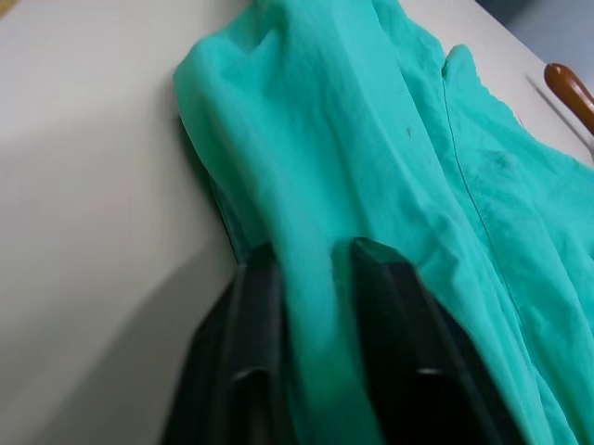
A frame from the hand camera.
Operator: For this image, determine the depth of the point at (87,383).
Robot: The point at (87,383) sits about 75 mm away.
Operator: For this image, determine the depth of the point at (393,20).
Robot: The point at (393,20) sits about 218 mm away.
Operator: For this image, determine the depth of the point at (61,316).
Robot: The point at (61,316) sits about 78 mm away.
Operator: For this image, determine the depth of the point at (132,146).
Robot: The point at (132,146) sits about 108 mm away.
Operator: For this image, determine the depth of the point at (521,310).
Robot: The point at (521,310) sits about 141 mm away.
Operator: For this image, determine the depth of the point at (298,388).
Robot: The point at (298,388) sits about 70 mm away.
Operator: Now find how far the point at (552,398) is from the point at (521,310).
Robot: They're about 31 mm apart.
